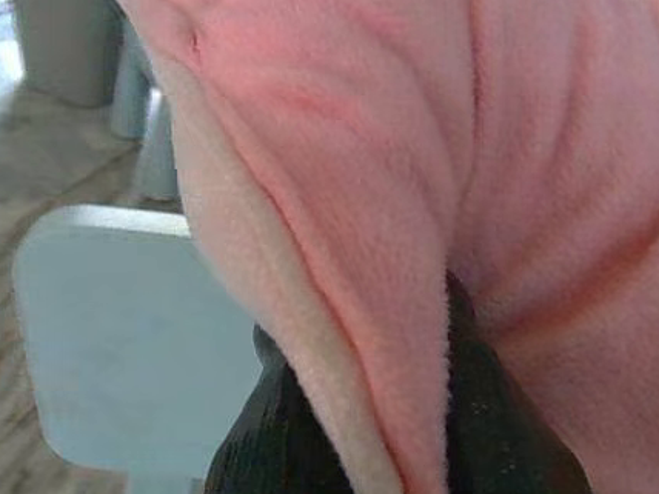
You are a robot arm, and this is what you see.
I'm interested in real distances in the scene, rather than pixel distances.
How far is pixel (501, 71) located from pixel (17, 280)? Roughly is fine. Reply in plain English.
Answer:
Somewhere around 33 cm.
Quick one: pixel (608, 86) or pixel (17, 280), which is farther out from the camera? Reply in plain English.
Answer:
Pixel (17, 280) is further away.
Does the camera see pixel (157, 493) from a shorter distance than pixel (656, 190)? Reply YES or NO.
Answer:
NO
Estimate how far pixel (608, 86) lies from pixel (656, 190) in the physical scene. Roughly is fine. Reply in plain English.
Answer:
Somewhere around 2 cm.
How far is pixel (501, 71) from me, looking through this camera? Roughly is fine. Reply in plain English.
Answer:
It's 10 cm away.
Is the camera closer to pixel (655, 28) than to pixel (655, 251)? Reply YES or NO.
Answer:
NO
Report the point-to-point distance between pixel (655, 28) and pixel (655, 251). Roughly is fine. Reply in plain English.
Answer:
Roughly 5 cm.
